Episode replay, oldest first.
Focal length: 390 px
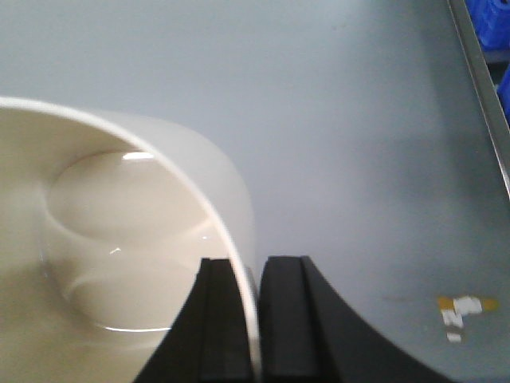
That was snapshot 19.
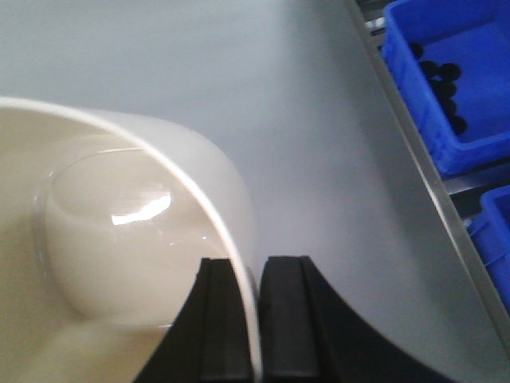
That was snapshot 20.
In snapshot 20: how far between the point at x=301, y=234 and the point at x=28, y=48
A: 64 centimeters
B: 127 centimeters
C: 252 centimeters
B
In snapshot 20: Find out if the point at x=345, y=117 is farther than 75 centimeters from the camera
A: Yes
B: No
A
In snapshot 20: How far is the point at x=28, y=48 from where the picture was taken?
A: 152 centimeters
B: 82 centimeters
A
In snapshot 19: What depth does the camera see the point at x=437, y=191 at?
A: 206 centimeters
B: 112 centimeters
B
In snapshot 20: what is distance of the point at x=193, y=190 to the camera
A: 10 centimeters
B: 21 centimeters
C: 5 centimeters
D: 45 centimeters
A
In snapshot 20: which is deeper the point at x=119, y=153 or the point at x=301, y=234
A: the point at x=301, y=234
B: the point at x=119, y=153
A
